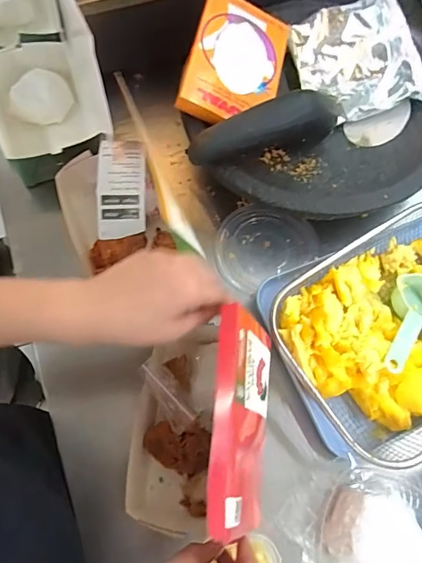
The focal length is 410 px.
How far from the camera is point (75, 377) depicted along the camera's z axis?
58.5 centimetres

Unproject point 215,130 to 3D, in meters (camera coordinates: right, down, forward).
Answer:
(0.005, -0.171, 0.471)

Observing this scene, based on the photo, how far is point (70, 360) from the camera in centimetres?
58.8

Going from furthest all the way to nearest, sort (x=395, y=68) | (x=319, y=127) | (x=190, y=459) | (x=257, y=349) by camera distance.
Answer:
(x=395, y=68)
(x=319, y=127)
(x=190, y=459)
(x=257, y=349)

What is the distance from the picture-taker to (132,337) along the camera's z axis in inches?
12.78

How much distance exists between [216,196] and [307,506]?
386mm

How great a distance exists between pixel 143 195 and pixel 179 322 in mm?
212

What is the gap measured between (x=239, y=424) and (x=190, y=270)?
12.7cm

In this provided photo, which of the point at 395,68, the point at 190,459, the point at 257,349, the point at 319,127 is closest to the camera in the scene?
the point at 257,349

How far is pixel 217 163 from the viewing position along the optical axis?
0.489 metres

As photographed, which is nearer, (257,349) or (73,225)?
(257,349)

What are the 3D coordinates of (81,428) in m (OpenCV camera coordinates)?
(-0.182, 0.208, 0.568)

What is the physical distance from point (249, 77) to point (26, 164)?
11.93 inches

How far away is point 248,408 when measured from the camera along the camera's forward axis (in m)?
0.341

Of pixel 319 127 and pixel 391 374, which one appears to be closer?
pixel 391 374

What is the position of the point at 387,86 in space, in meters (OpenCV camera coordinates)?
(0.230, -0.254, 0.555)

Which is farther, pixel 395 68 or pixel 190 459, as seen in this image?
pixel 395 68

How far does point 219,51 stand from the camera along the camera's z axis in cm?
53.0

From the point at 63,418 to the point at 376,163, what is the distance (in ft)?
1.765

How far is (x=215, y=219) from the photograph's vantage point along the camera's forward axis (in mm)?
550

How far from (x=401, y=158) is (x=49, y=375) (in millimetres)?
553

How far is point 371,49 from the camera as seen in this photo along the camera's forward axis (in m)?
0.564

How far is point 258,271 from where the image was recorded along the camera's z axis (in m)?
0.522
